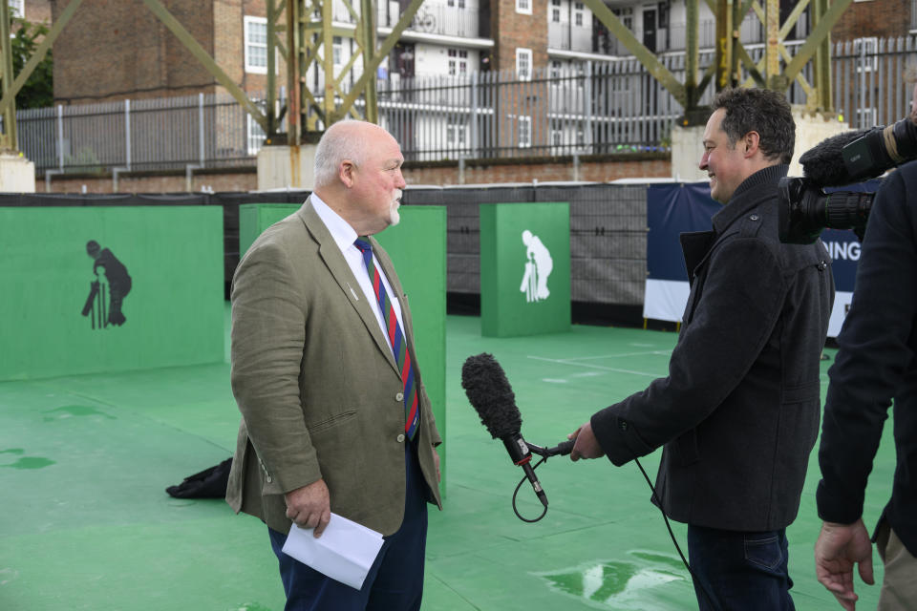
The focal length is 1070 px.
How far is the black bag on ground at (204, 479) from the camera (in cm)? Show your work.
Edge pixels: (166, 491), (232, 460)
True size ≈ 42.8 cm
Size in pixels = √((232 − 166)² + (491 − 460)²) = 73 px
Depth = focal length × true size ÷ size in pixels = 1070 × 42.8 ÷ 73 = 627.3 cm
